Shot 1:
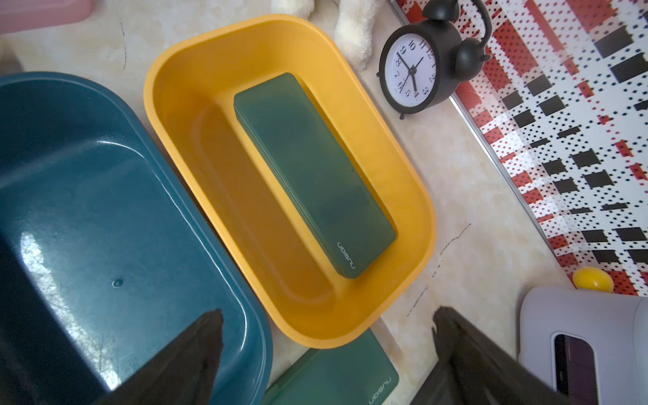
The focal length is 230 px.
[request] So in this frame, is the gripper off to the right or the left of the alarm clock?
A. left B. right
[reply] A.
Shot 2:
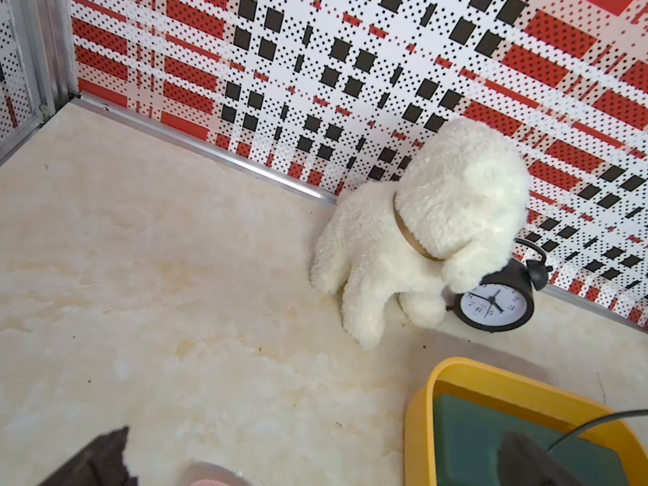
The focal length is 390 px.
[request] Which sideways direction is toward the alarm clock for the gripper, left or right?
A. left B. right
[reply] B.
